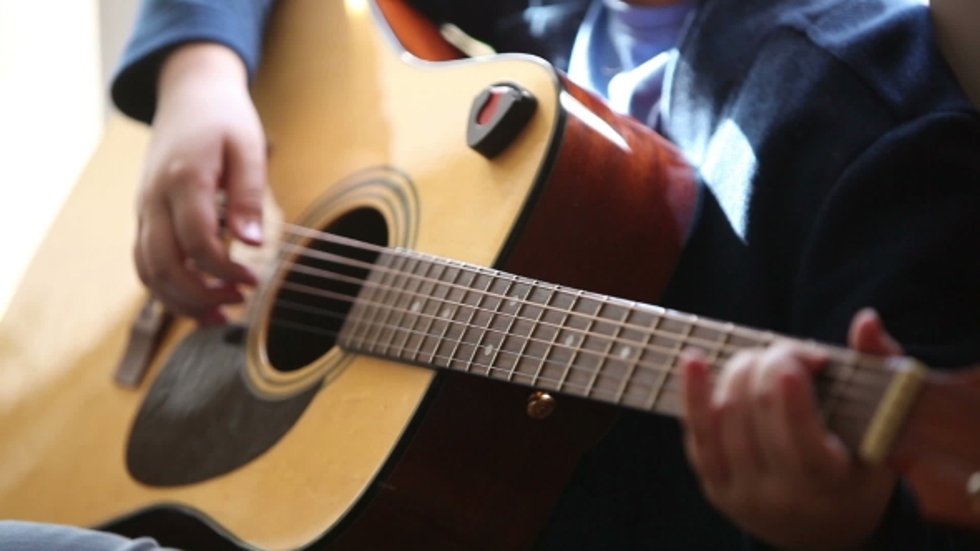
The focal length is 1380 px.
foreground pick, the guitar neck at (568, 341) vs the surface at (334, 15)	The guitar neck at (568, 341).
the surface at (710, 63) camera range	108.0 cm.
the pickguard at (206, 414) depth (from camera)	116.4 cm.
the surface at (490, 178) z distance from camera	104.1 cm.
